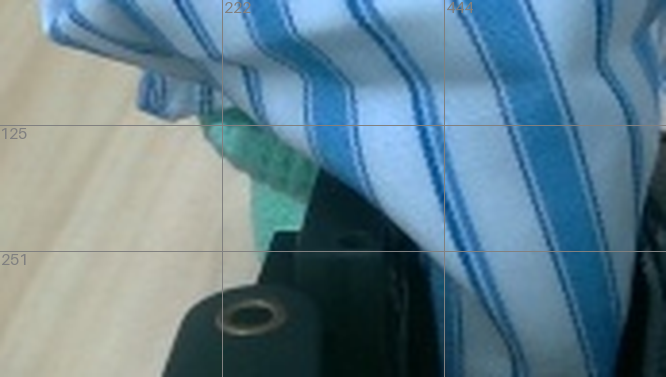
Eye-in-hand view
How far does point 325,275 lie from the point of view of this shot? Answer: About 8.4 cm
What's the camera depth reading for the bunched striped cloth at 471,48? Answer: About 7.2 cm
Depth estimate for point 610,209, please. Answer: About 7.9 cm
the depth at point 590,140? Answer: About 7.6 cm
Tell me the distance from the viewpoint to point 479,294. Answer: About 8.3 cm
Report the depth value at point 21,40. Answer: About 31.8 cm
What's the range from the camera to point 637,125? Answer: About 7.7 cm
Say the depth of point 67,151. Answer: About 30.1 cm
